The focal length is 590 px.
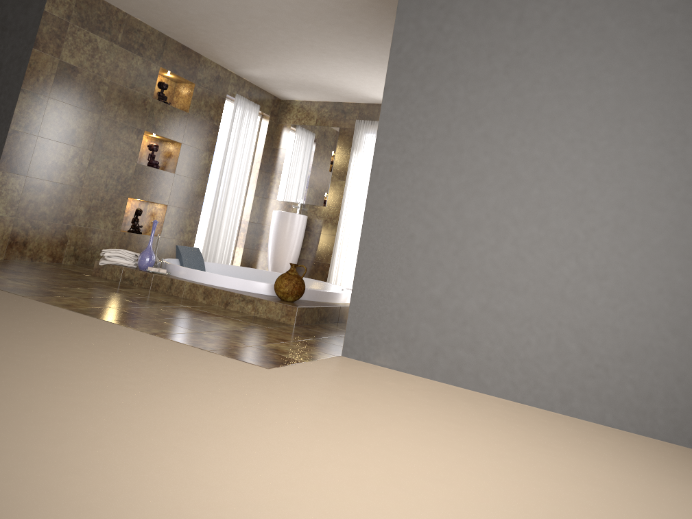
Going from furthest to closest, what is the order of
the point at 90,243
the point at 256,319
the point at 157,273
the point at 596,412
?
the point at 90,243 > the point at 157,273 > the point at 256,319 > the point at 596,412

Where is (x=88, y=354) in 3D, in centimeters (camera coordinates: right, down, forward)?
(-99, 35, 242)

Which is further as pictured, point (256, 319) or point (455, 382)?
point (256, 319)

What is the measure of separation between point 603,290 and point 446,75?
136 centimetres

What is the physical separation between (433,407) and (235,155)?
5.55 meters

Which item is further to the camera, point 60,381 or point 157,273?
point 157,273

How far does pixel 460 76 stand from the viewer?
317cm

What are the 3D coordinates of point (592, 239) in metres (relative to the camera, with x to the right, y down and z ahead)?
(1.17, -0.10, 2.86)

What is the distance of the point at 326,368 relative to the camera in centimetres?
298

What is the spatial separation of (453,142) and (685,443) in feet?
5.46

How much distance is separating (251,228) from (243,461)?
6680 mm

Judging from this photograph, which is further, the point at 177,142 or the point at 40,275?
the point at 177,142

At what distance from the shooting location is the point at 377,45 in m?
5.37

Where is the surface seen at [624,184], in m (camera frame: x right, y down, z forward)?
(1.32, -0.35, 2.80)

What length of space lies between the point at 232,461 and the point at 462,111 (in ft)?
7.24

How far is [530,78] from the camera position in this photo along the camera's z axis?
9.86ft

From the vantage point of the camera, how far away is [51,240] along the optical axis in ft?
17.9

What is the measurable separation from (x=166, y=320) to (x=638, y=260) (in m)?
2.48

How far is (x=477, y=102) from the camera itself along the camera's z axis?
3.12m

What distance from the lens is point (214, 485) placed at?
1464 millimetres

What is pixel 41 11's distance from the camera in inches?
190

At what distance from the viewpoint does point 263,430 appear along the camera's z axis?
1905 mm

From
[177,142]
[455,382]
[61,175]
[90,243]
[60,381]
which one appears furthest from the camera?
[177,142]
